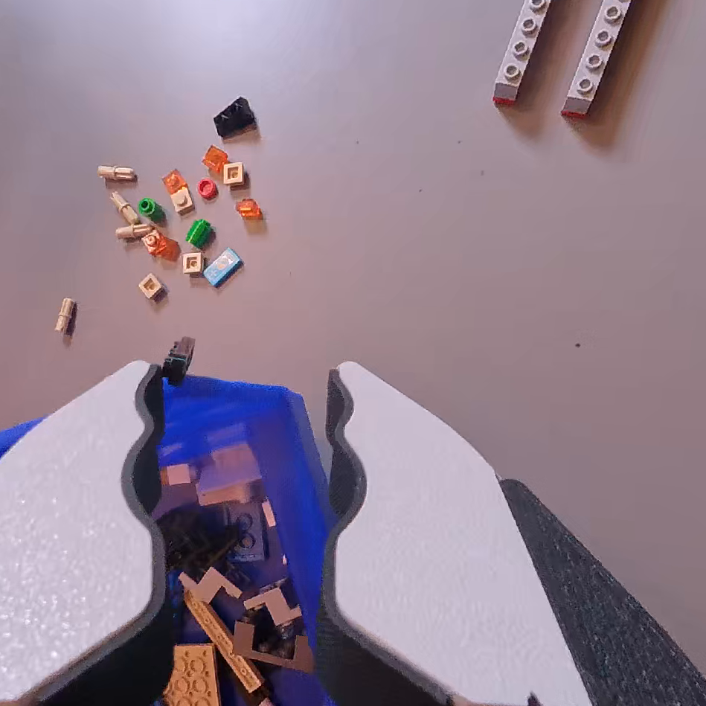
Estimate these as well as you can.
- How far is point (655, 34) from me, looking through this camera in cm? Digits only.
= 24.2
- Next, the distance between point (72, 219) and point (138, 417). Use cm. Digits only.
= 20.1
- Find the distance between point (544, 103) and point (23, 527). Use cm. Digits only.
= 23.1
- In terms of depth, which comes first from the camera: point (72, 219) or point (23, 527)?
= point (23, 527)
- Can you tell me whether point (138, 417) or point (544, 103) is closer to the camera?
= point (138, 417)
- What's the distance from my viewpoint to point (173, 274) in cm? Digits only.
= 25.5
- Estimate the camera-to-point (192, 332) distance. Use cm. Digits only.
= 25.1
